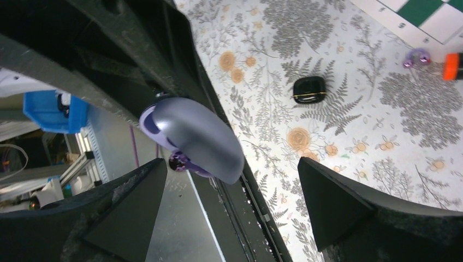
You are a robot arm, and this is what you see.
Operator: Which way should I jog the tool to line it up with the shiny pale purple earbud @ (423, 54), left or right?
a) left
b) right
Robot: b)
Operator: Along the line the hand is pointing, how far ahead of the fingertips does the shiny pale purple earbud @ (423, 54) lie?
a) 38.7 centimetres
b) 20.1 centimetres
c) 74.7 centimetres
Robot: b)
